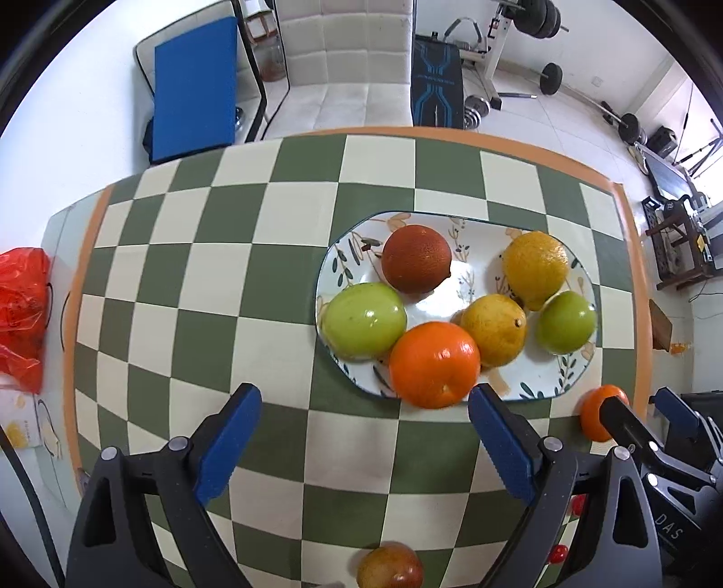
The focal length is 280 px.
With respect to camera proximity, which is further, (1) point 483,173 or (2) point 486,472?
(1) point 483,173

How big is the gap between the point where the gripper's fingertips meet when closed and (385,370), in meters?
0.098

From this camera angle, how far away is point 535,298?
0.203 meters

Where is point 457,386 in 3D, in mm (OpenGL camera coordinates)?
(62, -52, -170)

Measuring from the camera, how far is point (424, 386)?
169mm

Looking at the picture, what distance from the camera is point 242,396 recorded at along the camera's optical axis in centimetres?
10.0

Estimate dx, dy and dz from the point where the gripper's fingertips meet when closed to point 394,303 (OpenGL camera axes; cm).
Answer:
(2.2, 3.7, -6.6)

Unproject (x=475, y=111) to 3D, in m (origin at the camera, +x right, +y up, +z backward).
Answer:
(0.558, 0.976, -1.043)

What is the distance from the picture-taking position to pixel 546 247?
18.8cm

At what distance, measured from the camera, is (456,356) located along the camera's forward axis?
167 millimetres

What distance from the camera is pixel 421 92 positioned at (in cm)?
100.9

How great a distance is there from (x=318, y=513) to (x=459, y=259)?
28.1cm

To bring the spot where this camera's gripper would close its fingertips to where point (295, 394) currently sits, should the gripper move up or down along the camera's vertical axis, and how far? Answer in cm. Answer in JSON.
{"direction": "down", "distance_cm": 4.4}

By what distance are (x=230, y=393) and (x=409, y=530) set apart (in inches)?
8.85

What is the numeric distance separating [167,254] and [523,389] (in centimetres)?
40.3

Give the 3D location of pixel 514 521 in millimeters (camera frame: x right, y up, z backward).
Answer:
(166, -235, -202)

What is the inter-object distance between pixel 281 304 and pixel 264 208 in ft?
0.357

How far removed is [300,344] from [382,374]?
3.09 inches

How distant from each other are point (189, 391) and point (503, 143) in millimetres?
473

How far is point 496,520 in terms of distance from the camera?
8.03 inches

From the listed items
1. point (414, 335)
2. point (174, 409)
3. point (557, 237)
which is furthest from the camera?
point (557, 237)

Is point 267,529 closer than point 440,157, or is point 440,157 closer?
point 267,529

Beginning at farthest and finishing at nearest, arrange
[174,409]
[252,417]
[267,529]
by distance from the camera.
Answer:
[174,409]
[267,529]
[252,417]

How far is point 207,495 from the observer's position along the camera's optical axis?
60 millimetres

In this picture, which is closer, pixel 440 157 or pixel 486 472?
pixel 486 472

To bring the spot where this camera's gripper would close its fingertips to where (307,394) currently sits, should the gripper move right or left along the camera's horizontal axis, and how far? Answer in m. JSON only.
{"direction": "left", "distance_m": 0.050}

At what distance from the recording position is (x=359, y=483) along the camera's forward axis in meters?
0.220
